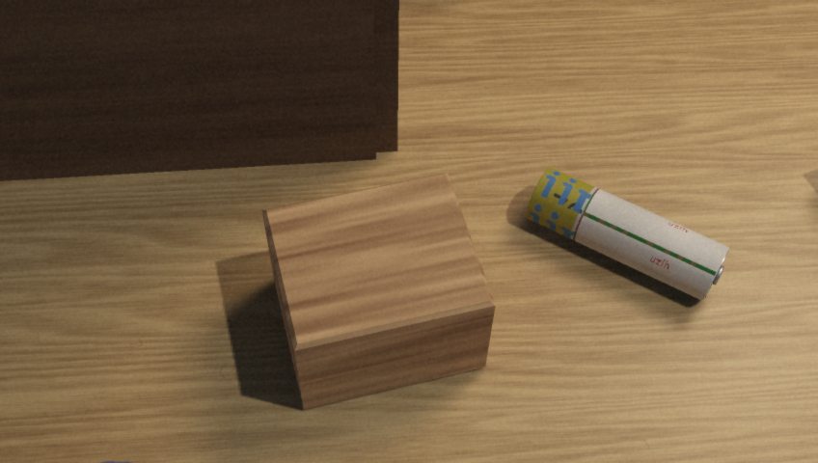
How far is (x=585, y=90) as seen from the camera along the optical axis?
432mm

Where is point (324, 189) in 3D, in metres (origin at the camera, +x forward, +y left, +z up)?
(0.401, 0.032, 0.016)

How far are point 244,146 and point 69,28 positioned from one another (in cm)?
8.1

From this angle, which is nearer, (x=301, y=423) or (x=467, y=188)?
(x=301, y=423)

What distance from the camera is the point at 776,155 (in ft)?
1.36

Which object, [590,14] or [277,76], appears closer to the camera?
[277,76]

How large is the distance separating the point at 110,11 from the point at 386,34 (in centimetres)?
9.1

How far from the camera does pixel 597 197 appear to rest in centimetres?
37.5

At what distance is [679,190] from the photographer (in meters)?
0.40

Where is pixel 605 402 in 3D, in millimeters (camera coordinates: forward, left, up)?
(353, -66, -58)

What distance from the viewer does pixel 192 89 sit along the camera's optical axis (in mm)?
368

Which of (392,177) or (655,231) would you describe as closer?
(655,231)

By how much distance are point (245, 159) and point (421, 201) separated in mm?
91

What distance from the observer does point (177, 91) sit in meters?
0.37

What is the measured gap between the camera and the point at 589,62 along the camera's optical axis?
1.446 ft

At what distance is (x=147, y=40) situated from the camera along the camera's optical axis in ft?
1.14

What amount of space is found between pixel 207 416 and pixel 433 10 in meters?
0.21
